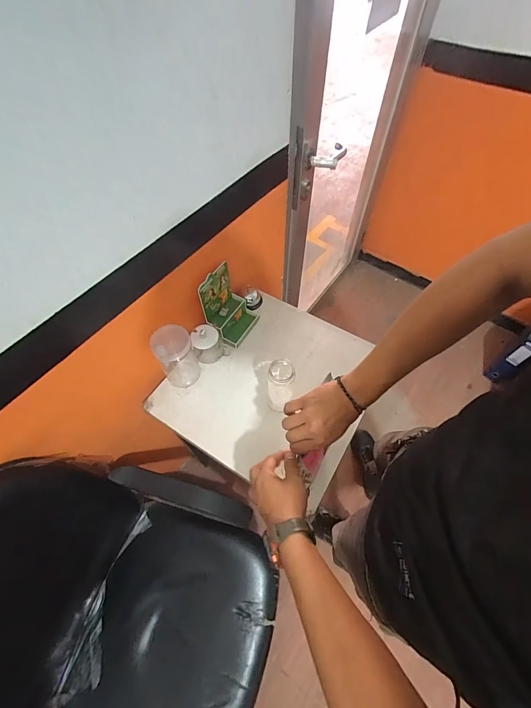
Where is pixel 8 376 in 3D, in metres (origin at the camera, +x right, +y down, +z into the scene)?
(-0.618, 0.054, 0.763)

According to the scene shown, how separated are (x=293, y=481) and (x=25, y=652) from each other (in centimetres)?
75.0

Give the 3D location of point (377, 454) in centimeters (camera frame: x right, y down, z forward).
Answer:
(32.8, 29.4, 92.9)

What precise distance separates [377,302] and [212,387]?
133.1cm

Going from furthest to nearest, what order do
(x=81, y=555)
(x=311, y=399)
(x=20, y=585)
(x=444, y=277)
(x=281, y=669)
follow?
(x=281, y=669) → (x=81, y=555) → (x=20, y=585) → (x=311, y=399) → (x=444, y=277)

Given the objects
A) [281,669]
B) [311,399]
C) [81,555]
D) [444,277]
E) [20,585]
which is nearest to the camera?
[444,277]

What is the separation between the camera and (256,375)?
868mm

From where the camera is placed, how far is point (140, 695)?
0.731m

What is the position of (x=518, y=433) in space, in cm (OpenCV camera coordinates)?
(19.7, 6.2, 24.7)

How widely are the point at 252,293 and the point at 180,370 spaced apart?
31.9cm

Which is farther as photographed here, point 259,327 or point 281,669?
point 281,669

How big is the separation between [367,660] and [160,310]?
782 mm

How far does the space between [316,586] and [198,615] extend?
64.4 centimetres

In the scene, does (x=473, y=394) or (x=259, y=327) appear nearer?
(x=259, y=327)

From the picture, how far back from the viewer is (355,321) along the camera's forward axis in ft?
5.944

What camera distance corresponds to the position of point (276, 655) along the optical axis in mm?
1105

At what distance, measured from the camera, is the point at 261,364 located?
0.876m

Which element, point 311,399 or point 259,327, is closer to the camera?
point 311,399

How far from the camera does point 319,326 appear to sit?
3.086 ft

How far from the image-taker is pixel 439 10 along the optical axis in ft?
3.249

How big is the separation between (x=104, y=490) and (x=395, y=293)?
5.683 feet

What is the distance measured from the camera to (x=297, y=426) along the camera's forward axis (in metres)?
0.529

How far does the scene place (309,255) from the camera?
1.997 metres
